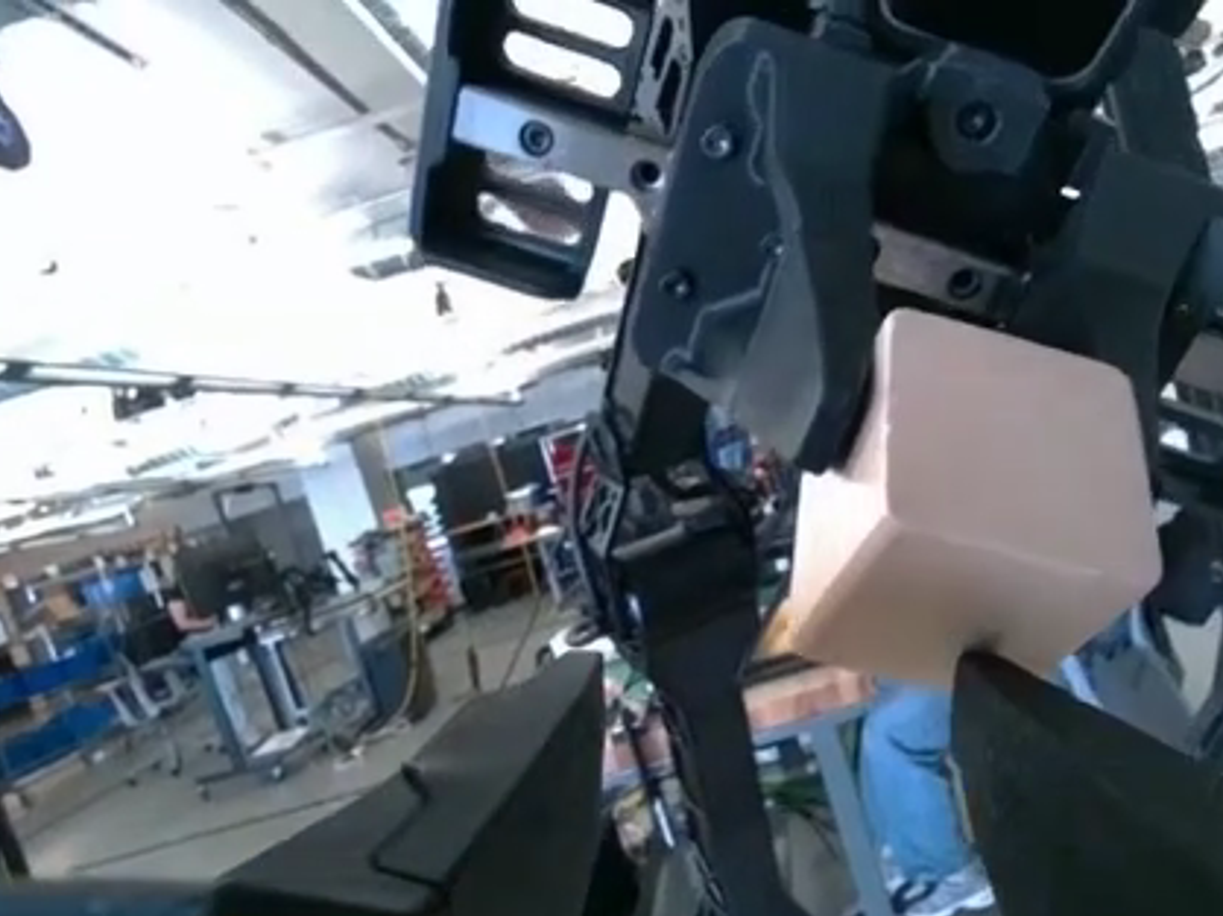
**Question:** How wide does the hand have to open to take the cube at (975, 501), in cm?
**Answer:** about 4.0 centimeters

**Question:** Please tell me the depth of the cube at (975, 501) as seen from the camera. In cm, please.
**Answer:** about 9.6 centimeters

